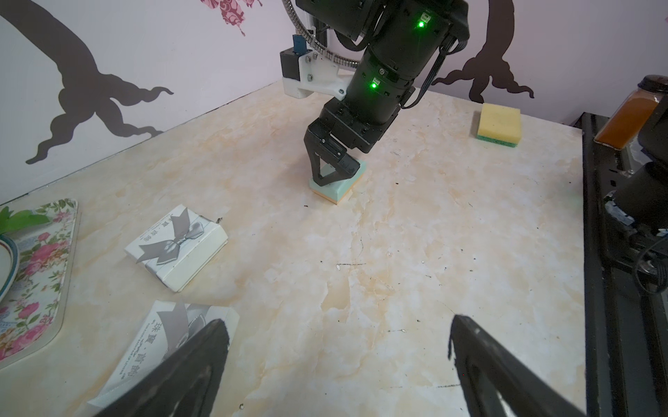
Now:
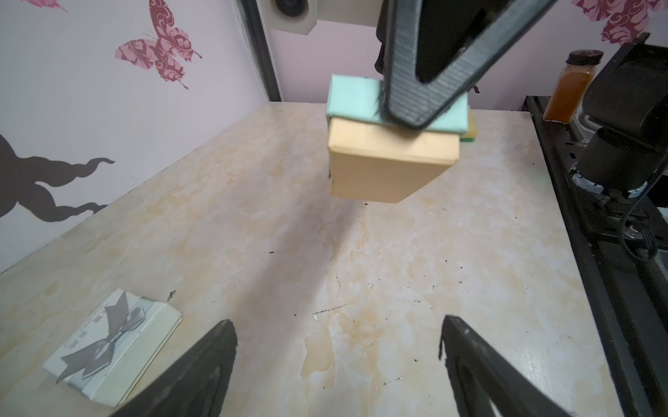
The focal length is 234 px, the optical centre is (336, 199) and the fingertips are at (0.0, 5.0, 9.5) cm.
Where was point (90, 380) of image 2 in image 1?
[162, 267]
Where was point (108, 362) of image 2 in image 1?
[176, 257]
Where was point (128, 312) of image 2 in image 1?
[189, 224]
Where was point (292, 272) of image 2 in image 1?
[322, 226]
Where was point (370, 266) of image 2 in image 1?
[392, 237]
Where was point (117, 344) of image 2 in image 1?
[181, 246]
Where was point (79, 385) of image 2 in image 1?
[154, 269]
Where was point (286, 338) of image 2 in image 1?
[311, 277]
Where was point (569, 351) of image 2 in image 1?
[554, 348]
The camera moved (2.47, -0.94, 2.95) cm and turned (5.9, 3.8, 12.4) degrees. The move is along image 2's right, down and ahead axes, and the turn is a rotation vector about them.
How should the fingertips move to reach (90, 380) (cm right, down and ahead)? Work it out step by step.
Match in image 1: (162, 267)
Lens distortion: small
With the camera's turn undone = (162, 267) rotated by (-5.9, -3.8, -12.4) degrees = (151, 340)
Parallax in x = 151 − 90 = 61 px
Pixels from centre = 151 − 336 = -185 px
Depth = (focal length × move right − pixels from centre × move ahead) / parallax = (234 × 2.47 − (-185) × 2.95) / 61 = (577.98 − (-545.75)) / 61 = 1123.73 / 61 = 18.4 cm
Right of the camera ≈ -19.4 cm
Down from the camera ≈ 13.4 cm
Offset = (right, down, depth) − fingertips = (-19.4, 13.4, 18.4) − (0.0, 5.0, 9.5) = (-19.4, 8.4, 8.9) cm
Between the fingers? no
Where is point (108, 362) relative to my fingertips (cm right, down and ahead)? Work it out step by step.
Match in image 1: (176, 257)
Lens distortion: small
With the camera's turn undone = (176, 257) rotated by (-5.9, -3.8, -12.4) degrees = (166, 325)
Parallax in x = 166 − 108 = 58 px
Pixels from centre = 166 − 336 = -170 px
Depth = (focal length × move right − pixels from centre × move ahead) / parallax = (234 × 2.47 − (-170) × 2.95) / 58 = (577.98 − (-501.5)) / 58 = 1079.48 / 58 = 18.6 cm
Right of the camera ≈ -18.2 cm
Down from the camera ≈ 12.2 cm
Offset = (right, down, depth) − fingertips = (-18.2, 12.2, 18.6) − (0.0, 5.0, 9.5) = (-18.2, 7.2, 9.1) cm
Between the fingers? no
